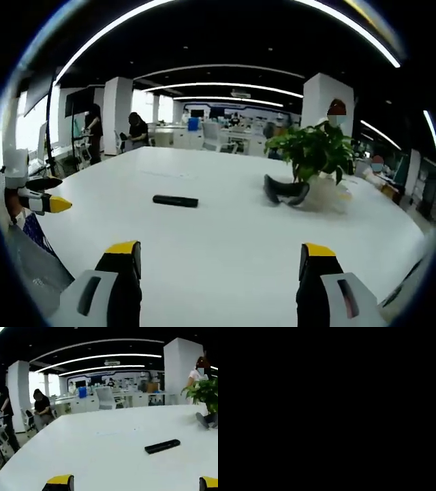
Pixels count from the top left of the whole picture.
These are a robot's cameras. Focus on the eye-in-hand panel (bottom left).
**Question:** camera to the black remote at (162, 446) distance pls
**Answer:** 0.36 m

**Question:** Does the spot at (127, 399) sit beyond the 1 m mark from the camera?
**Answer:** yes

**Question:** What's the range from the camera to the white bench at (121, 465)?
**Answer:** 0.32 m

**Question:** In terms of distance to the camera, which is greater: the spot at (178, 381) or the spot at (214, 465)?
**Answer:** the spot at (178, 381)

